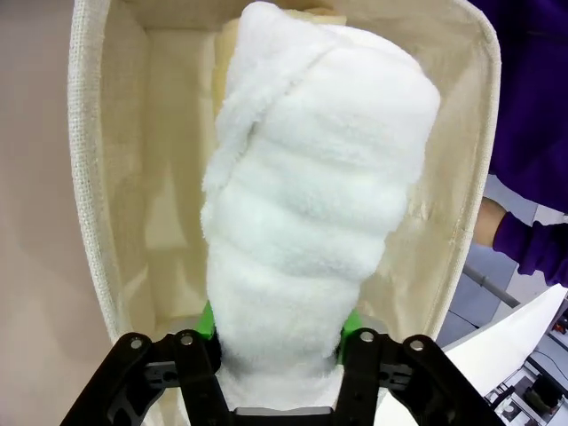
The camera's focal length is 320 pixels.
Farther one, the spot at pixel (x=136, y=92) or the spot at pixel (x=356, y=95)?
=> spot at pixel (x=136, y=92)
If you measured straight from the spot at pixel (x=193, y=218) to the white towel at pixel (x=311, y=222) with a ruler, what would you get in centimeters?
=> 17
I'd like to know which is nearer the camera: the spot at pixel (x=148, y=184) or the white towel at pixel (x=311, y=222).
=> white towel at pixel (x=311, y=222)
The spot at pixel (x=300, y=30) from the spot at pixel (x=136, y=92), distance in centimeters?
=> 13
